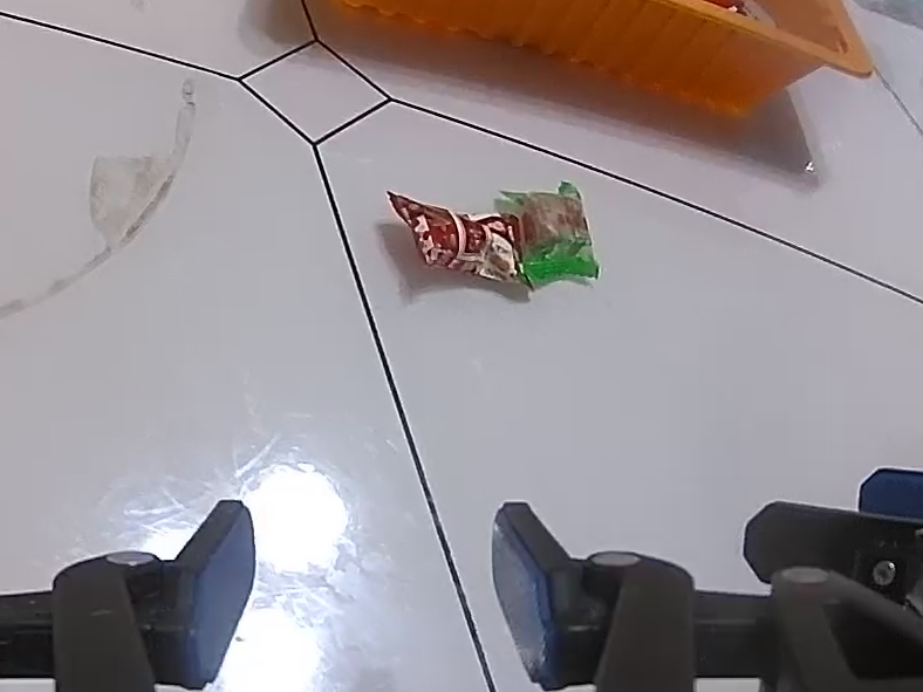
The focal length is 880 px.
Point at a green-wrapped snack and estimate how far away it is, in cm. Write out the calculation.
Location: (559, 251)
Opposite edges: (537, 192), (558, 278)
Size in the image = √((558 - 537)² + (278 - 192)²) = 89 px
True size ≈ 3.3 cm
Distance from the camera = focal length × true size / size in the image = 880 × 3.3 / 89 = 32.6 cm
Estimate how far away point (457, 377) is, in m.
0.290
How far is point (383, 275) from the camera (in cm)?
30.6
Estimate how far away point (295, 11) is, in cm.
37.5
